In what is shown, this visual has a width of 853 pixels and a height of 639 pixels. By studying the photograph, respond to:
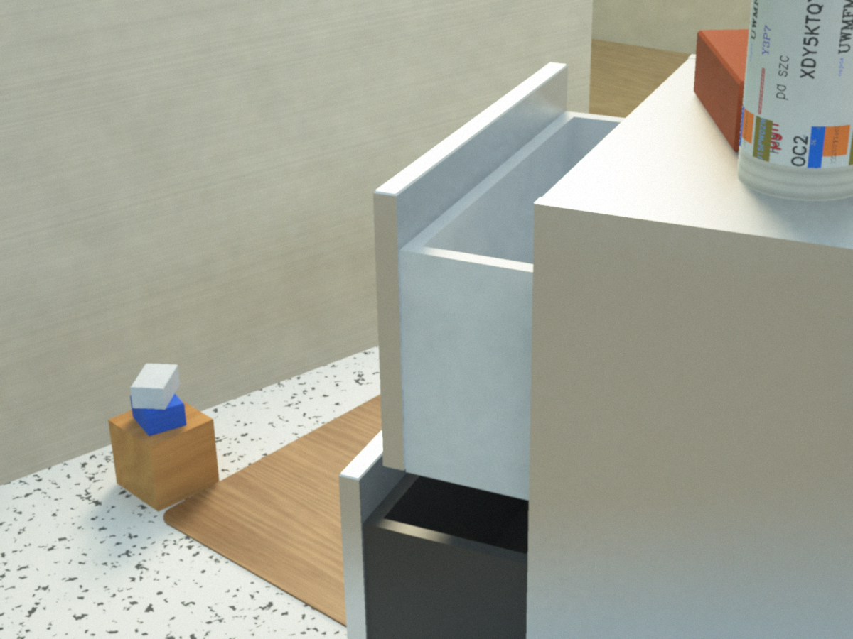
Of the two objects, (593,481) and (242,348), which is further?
(242,348)

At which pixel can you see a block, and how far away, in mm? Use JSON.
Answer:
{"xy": [155, 386], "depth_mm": 966}

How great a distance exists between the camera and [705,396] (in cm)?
60.3

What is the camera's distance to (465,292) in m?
0.649

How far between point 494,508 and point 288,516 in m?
0.157

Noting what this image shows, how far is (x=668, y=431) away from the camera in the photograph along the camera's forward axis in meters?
0.618

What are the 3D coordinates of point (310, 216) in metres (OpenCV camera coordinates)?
(-0.112, -0.100, 1.348)

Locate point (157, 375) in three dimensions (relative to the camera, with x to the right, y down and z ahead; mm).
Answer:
(-190, 39, 981)

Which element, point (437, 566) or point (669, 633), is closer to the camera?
point (669, 633)

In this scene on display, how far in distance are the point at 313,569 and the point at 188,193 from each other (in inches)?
17.97

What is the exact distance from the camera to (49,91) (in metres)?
1.135

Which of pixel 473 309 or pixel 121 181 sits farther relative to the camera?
pixel 121 181

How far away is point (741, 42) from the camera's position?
70.1 cm

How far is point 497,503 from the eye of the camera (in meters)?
0.911

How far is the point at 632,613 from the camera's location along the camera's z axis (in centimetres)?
66.7

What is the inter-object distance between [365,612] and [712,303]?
28.6cm

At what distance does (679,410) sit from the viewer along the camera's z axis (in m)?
0.611

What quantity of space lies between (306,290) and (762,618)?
80.4cm
